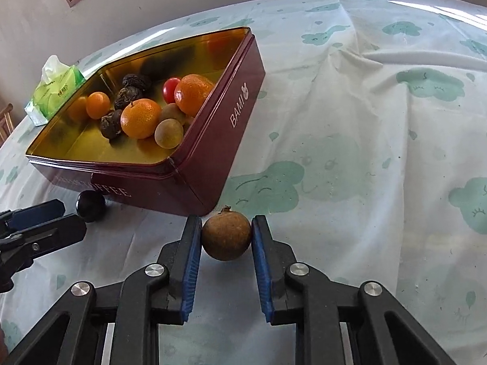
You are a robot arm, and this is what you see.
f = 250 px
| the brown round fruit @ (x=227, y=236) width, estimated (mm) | 24 |
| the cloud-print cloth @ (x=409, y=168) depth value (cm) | 12.1 |
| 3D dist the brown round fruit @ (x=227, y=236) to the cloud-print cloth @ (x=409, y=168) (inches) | 4.6 |
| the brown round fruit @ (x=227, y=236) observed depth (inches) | 4.1 |
